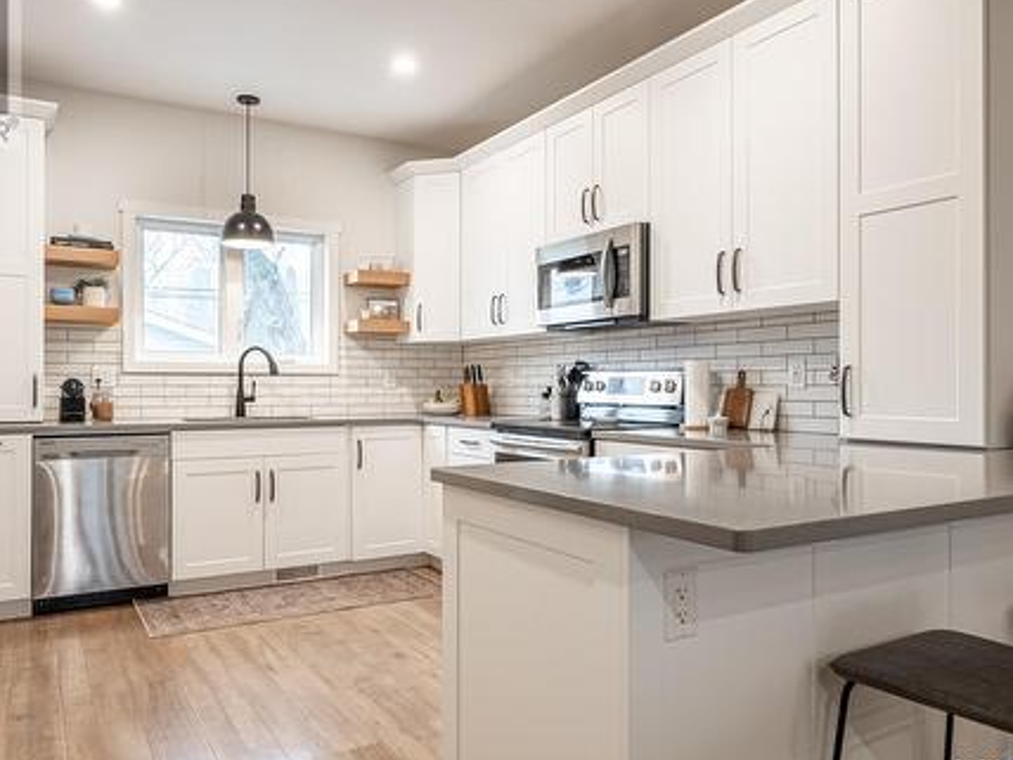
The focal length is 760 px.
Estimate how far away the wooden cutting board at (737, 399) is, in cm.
340.4
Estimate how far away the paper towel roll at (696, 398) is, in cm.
346.7
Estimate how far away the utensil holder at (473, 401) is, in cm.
504.7
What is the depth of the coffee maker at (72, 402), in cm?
407.8
